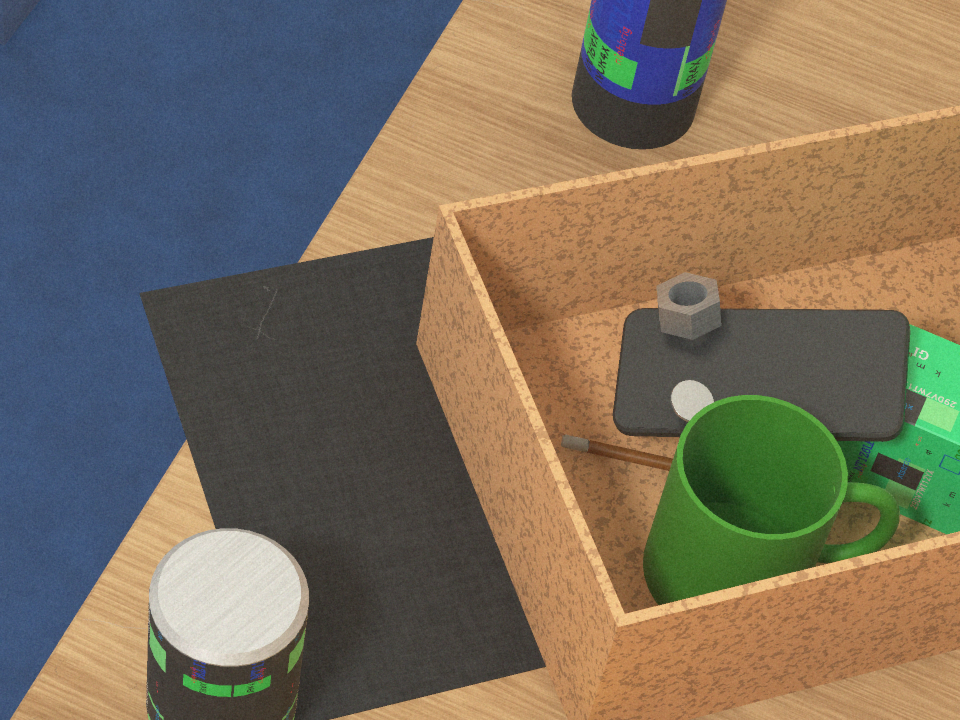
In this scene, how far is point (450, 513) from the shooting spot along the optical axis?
134.0 cm

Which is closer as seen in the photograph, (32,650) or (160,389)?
(32,650)

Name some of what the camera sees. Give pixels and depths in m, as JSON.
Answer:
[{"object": "can", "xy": [226, 629], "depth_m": 1.157}, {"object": "nut", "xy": [688, 305], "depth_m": 1.355}]

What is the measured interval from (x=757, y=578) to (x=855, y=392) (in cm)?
11.8

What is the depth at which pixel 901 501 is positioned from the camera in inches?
53.60

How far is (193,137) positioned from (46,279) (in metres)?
0.242

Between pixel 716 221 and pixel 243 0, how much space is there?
1.475 metres

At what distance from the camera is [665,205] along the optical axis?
1367mm

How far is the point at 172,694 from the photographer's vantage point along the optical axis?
1189mm

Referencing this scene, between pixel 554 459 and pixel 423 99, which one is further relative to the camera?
pixel 423 99

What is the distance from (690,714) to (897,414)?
187mm

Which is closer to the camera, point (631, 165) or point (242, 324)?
point (242, 324)

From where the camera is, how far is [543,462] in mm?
1228

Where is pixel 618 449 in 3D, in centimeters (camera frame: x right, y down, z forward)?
(7.5, 4.8, 136.6)

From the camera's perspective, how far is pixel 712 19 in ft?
4.718

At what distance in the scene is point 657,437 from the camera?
4.535 ft

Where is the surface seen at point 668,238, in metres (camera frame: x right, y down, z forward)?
(0.104, -0.067, 1.394)

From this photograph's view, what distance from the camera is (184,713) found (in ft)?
3.922
